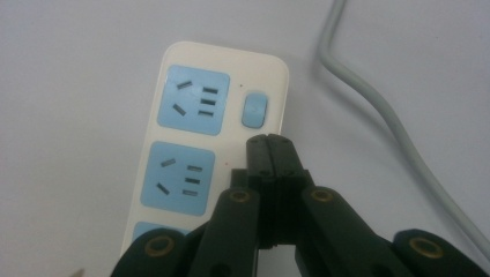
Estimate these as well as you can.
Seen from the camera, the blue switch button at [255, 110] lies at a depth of 13.5 centimeters.
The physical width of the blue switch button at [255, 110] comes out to 1.1 centimeters.
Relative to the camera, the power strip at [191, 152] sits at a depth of 13.2 centimeters.
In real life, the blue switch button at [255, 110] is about 1.9 centimeters long.
